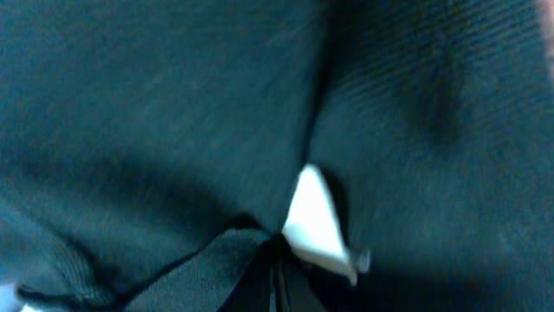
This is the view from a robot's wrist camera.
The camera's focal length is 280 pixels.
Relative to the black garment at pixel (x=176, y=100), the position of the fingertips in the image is lower.
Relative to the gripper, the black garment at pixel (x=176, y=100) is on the left.
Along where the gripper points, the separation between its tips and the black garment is 1 centimeter.
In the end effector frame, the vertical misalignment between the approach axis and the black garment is 5 centimeters up.
